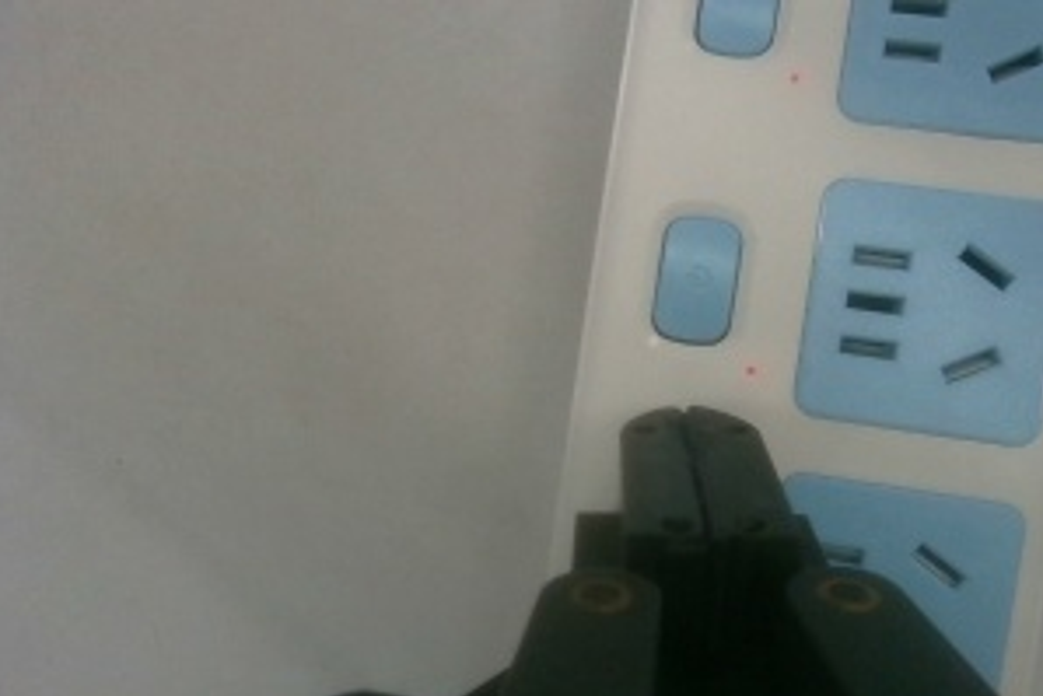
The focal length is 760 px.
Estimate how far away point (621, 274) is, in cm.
11.1
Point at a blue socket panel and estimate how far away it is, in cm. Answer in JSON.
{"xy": [932, 313], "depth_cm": 10.6}
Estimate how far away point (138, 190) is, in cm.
14.7
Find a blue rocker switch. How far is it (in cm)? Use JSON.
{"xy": [698, 278], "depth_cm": 10.9}
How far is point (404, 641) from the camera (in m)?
0.143
